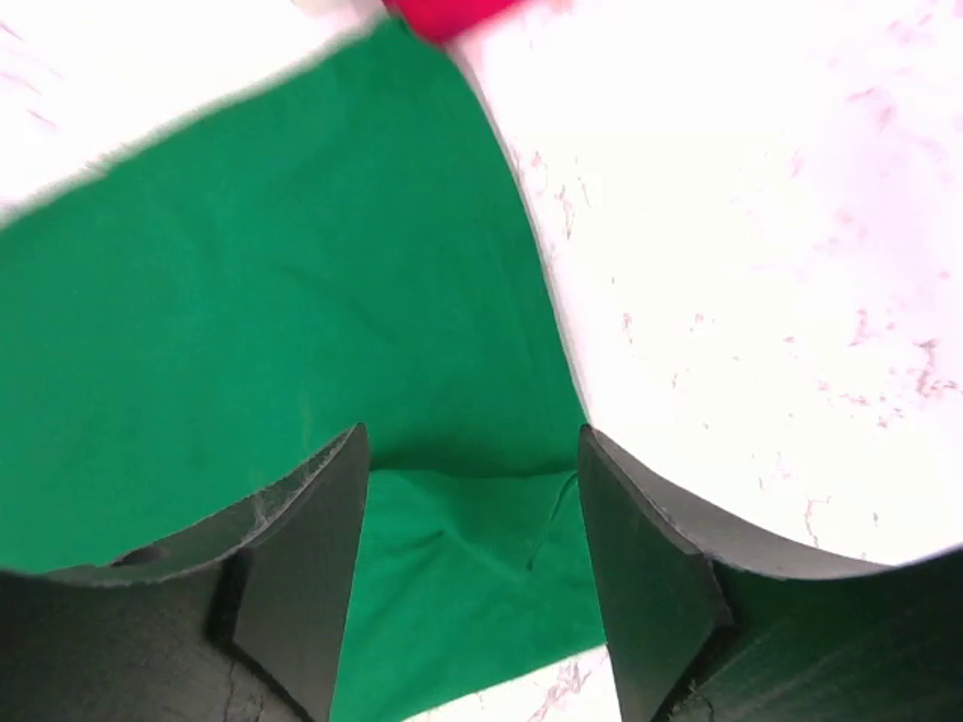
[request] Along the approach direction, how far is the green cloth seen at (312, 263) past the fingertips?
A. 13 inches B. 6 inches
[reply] B
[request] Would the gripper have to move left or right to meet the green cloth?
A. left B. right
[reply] A
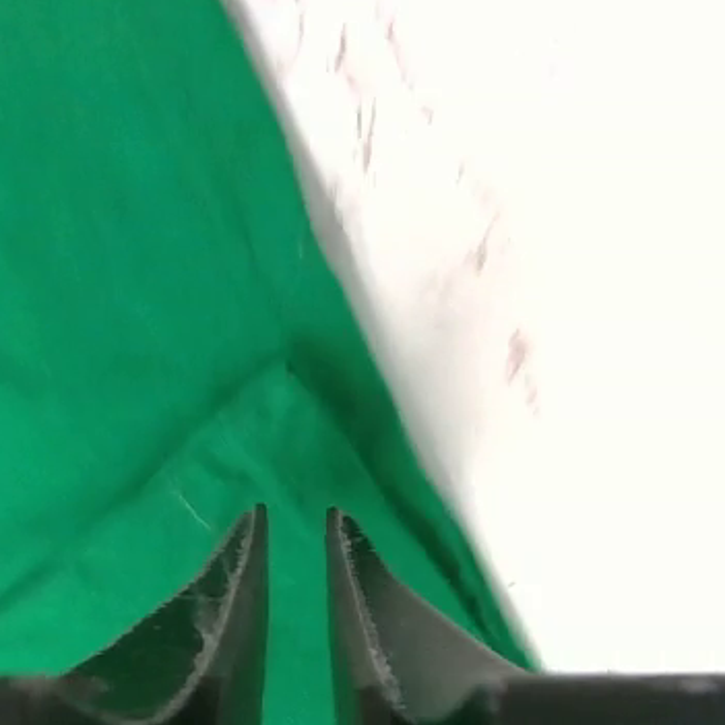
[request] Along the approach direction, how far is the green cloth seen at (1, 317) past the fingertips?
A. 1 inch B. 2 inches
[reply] B
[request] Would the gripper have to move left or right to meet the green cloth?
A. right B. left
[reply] B
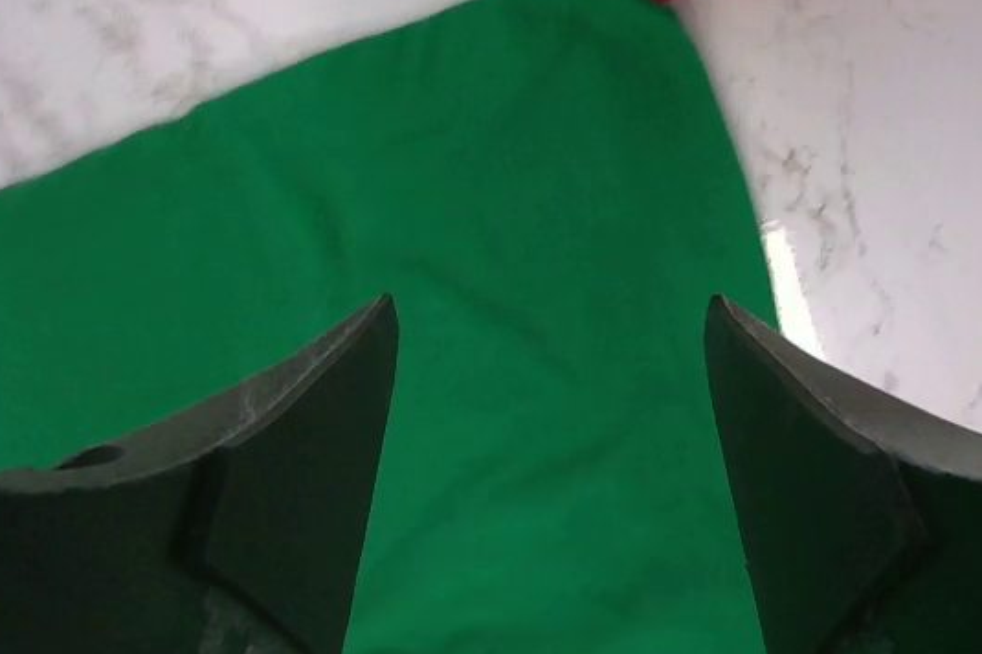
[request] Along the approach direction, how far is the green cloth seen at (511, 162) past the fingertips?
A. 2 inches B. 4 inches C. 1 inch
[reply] B
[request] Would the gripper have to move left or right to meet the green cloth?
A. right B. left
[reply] B
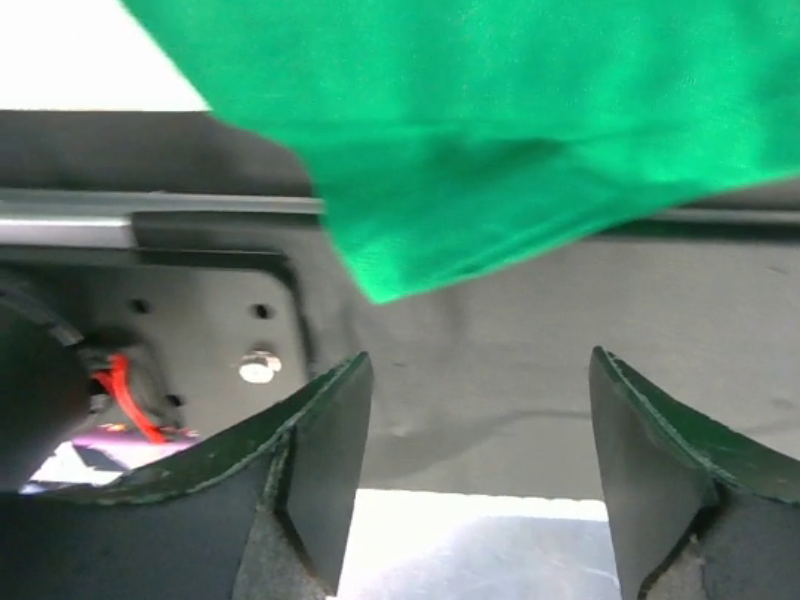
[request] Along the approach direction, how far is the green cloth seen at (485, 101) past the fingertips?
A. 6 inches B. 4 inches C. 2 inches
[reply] C
